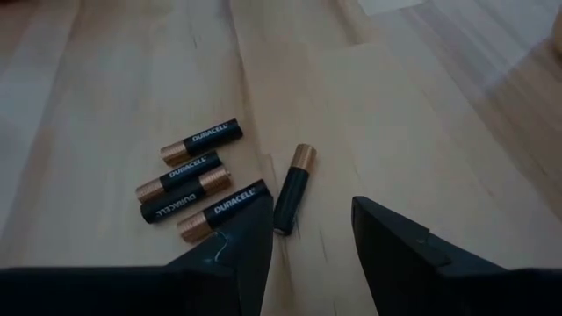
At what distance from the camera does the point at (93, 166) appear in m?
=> 0.160 metres
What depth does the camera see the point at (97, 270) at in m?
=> 0.036 metres
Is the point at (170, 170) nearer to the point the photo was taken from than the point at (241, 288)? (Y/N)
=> N
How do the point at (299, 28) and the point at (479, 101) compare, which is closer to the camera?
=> the point at (479, 101)
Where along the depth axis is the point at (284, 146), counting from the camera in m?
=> 0.150 metres
